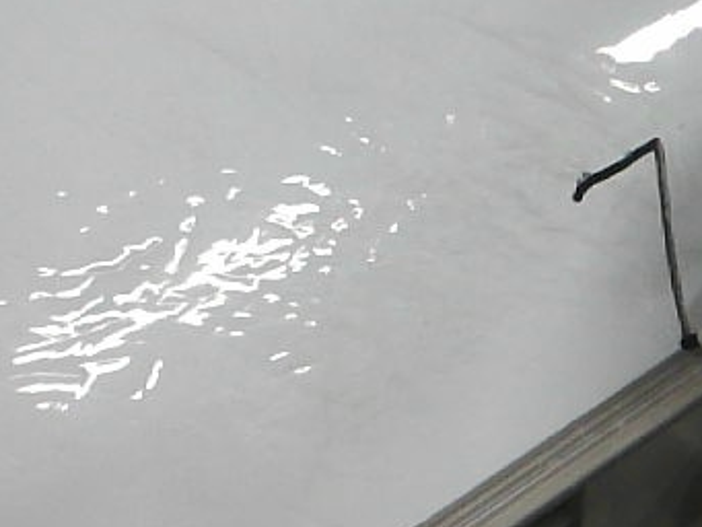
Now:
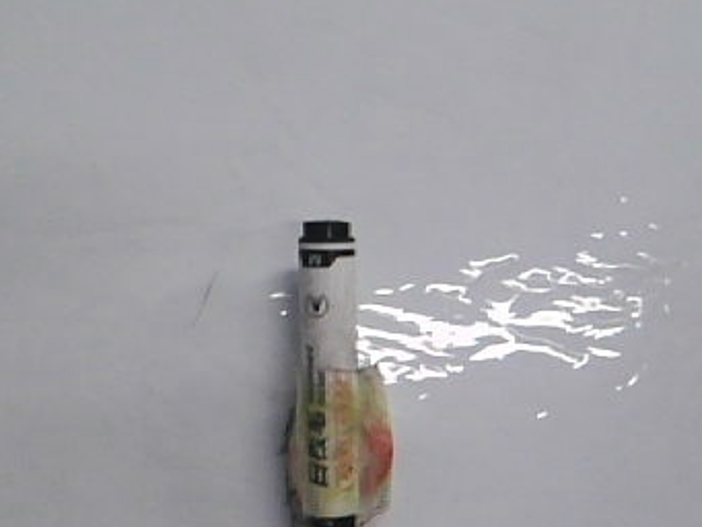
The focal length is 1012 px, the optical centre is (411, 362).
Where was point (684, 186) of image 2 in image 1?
[128, 157]
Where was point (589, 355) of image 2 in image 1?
[89, 369]
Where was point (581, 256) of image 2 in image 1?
[38, 267]
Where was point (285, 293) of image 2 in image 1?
out of view
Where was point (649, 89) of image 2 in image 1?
[47, 63]
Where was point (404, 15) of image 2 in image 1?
out of view
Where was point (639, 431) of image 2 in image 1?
[175, 428]
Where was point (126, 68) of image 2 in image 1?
out of view
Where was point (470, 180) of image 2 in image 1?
out of view
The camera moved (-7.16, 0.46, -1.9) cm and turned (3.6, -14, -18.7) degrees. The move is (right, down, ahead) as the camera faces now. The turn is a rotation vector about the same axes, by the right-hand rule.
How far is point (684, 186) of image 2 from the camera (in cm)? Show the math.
Same point in image 1: (128, 157)
Lens distortion: small
With the camera's turn undone = (128, 157) rotated by (-3.6, 14, 18.7) degrees = (446, 189)
Parallax in x = 446 - 684 = -238 px
Pixels from centre = 446 - 411 = 35 px
Depth = (focal length * move right - pixels from centre * move ahead) / parallax = (1012 * (-7.16) - 35 * (-1.9)) / (-238) = (-7245.92 - (-66.5)) / (-238) = -7179.42 / (-238) = 30.2 cm
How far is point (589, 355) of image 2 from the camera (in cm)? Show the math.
Same point in image 1: (89, 369)
Lens distortion: small
With the camera's turn undone = (89, 369) rotated by (-3.6, 14, 18.7) degrees = (346, 370)
Parallax in x = 346 - 589 = -243 px
Pixels from centre = 346 - 411 = -65 px
Depth = (focal length * move right - pixels from centre * move ahead) / parallax = (1012 * (-7.16) - (-65) * (-1.9)) / (-243) = (-7245.92 - 123.5) / (-243) = -7369.42 / (-243) = 30.3 cm
